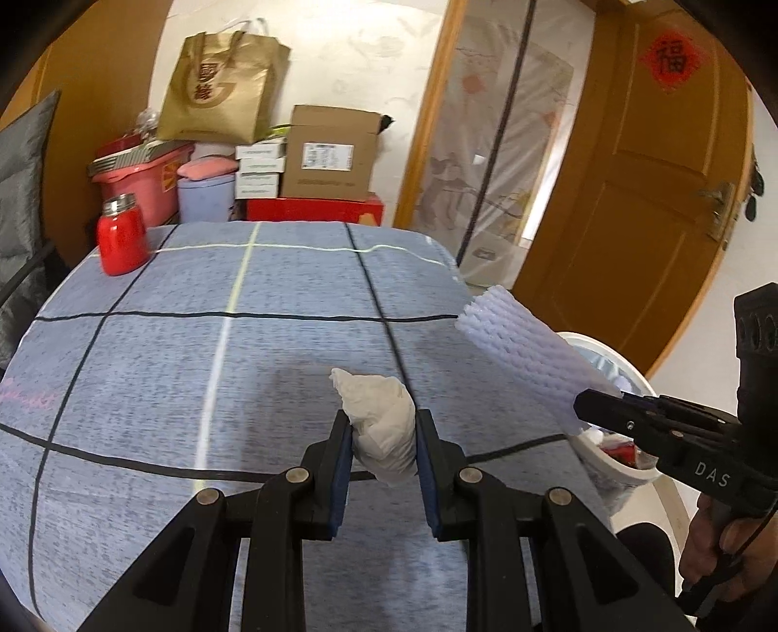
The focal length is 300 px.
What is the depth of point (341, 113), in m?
0.595
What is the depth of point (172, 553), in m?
0.043
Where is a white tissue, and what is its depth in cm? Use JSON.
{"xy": [379, 407], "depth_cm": 10.5}
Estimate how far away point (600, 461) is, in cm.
20.9
